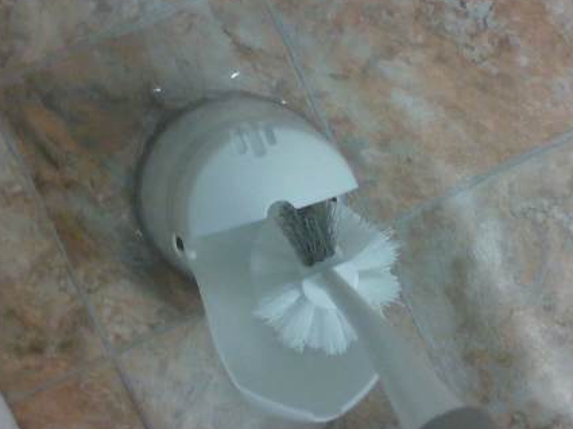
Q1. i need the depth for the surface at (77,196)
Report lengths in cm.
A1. 55.2 centimeters

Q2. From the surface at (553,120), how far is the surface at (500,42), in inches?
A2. 2.6 inches

